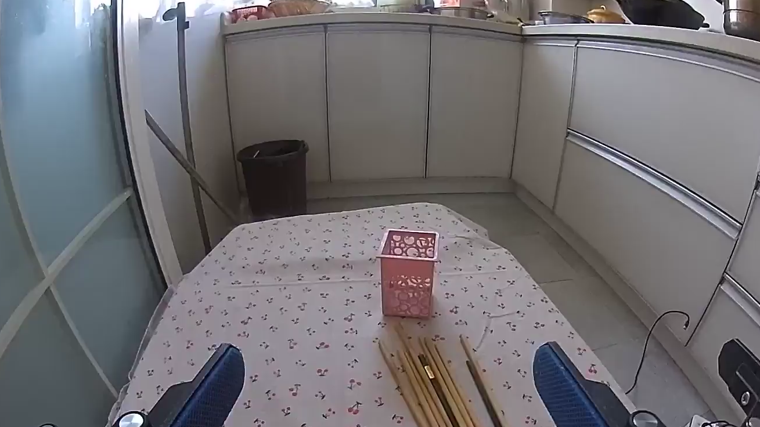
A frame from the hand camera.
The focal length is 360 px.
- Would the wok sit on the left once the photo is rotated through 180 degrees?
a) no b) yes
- b
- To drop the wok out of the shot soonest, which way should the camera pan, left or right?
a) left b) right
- a
